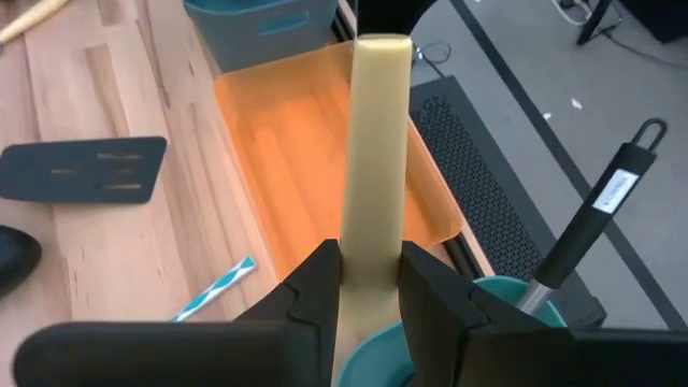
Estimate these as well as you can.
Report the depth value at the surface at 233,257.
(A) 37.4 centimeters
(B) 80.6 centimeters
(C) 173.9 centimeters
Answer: A
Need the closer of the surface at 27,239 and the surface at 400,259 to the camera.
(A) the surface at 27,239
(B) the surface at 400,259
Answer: B
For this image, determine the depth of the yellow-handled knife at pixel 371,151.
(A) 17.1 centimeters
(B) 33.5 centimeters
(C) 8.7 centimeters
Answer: C
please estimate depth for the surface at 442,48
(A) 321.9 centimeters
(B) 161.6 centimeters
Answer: B
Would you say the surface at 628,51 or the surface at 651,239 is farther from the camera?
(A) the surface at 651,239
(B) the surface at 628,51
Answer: B
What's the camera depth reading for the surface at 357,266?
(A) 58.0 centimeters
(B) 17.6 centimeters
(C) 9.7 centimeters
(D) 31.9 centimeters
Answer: C
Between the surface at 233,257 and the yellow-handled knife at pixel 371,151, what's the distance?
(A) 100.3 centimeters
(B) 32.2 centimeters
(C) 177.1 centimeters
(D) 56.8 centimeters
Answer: B
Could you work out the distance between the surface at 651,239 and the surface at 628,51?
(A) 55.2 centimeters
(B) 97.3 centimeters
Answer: B
